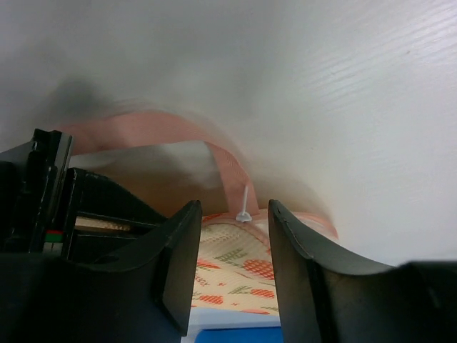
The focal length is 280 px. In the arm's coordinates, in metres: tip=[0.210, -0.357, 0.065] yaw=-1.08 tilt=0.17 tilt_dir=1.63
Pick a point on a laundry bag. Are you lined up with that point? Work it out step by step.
Laundry bag: pixel (233, 273)
Where the gripper would land: (247, 148)
Offset right in the image: about -0.002 m
Offset up in the image: about -0.077 m
Image right, in the arm's axes = (cos(yaw), sin(yaw)) = (cos(-1.08), sin(-1.08)) = (0.471, -0.882)
Image up, in the arm's axes = (-sin(yaw), cos(yaw)) = (0.882, 0.471)
Move = offset right * image right + offset up * image up = -0.002 * (0.471, -0.882) + (-0.077) * (0.882, 0.471) = (-0.069, -0.035) m
Target = tip + move = (0.210, -0.357) + (-0.069, -0.035) = (0.141, -0.392) m
Length of the move = sqrt((-0.069)^2 + (-0.035)^2) = 0.077 m
Lined up (within 0.02 m)? 0.077 >= 0.02, so no
